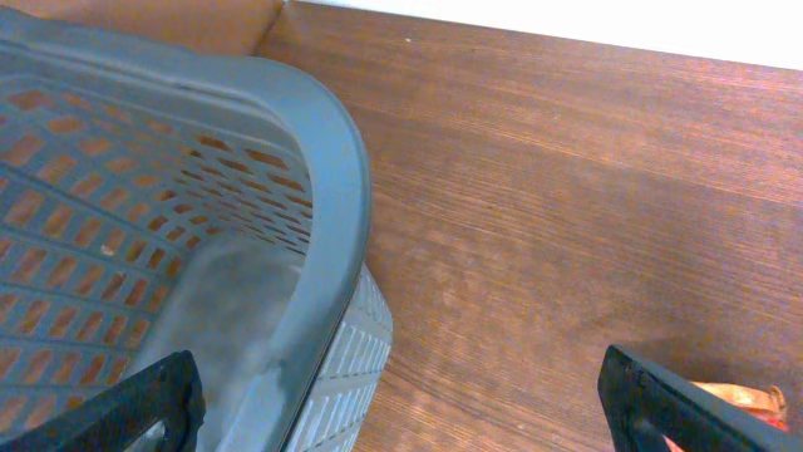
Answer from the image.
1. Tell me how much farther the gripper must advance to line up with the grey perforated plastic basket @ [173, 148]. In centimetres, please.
17.0 cm.
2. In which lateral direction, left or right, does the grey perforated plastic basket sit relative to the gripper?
Left.
